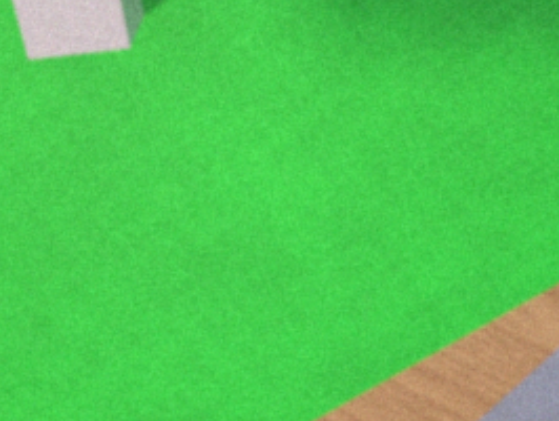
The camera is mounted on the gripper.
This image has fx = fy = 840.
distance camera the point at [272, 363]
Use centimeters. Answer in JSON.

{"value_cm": 28.5}

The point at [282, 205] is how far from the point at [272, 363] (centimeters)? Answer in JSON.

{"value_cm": 6.2}

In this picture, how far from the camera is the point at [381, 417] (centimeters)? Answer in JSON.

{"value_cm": 30.1}

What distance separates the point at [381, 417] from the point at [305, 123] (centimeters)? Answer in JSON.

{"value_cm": 12.0}

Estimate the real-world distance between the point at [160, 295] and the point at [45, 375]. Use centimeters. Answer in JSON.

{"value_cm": 5.4}

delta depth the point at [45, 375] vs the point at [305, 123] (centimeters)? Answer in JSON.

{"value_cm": 4.8}

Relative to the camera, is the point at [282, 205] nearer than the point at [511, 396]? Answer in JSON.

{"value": true}

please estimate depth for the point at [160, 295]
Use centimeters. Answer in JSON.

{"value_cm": 27.1}

